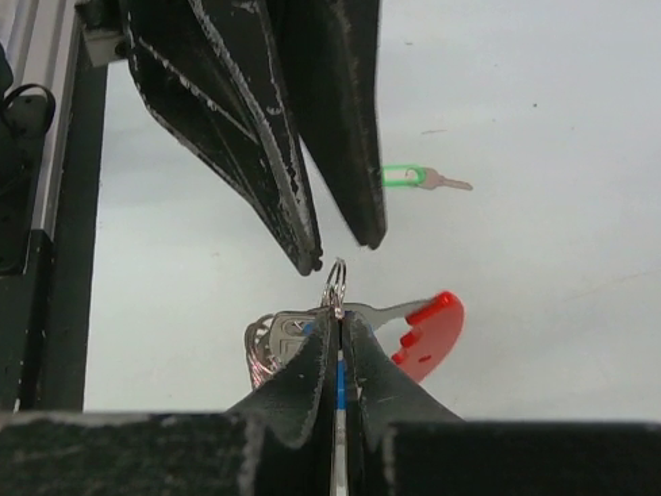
pixel <604, 219> distance to camera (cm) = 47.0
depth of pixel <204, 153> (cm) = 16.7
greater camera distance (pixel <203, 207>, pixel <110, 42>) = pixel <203, 207>
pixel <642, 365> rearward offset from pixel <307, 93> (cm) = 23.0
